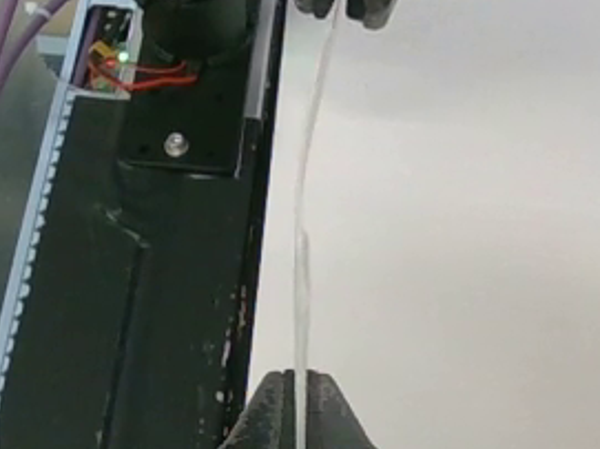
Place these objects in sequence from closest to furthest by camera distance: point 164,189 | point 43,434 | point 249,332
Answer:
point 43,434, point 249,332, point 164,189

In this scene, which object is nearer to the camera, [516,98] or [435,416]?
[435,416]

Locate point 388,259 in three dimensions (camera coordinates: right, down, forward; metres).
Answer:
(0.051, 0.021, 0.496)

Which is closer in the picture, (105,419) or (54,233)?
(105,419)

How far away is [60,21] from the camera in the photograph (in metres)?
0.57

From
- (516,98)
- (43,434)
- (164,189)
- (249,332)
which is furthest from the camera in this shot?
(516,98)

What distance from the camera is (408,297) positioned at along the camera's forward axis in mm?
485

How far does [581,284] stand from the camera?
1.600 ft

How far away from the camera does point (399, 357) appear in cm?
46.9

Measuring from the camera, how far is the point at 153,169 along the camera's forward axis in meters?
0.52

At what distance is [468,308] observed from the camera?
482 millimetres

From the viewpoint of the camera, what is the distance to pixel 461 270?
49.2 cm

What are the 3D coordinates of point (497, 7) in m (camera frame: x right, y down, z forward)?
(0.129, -0.141, 0.577)

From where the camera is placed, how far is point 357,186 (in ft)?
1.70

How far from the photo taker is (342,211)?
1.672 feet

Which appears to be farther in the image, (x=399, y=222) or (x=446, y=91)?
(x=446, y=91)

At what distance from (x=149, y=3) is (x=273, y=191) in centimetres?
12.5

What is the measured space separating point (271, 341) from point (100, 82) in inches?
7.85

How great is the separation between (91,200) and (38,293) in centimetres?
6.3

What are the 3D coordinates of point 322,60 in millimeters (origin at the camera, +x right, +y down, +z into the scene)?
(14, -103, 558)

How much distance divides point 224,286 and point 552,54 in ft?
0.85

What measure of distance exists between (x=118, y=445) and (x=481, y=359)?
199 millimetres

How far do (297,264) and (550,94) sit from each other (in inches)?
7.70
